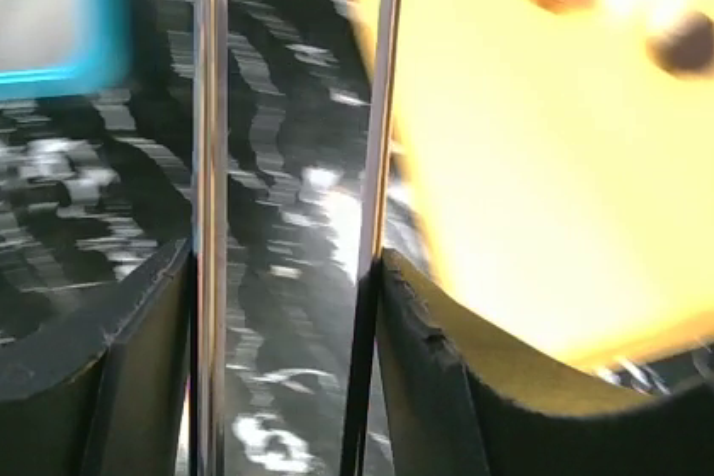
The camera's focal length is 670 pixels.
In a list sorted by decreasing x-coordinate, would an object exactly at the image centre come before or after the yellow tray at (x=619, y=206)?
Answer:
after
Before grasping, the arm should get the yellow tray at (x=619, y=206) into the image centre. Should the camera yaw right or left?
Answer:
right
